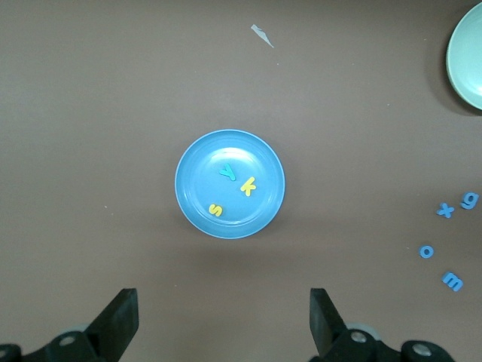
The gripper's remaining advance to be level with the blue plate located at (230, 176) is 0.379 meters.
In my own camera frame, to point at the blue plate located at (230, 176) I have to go up.
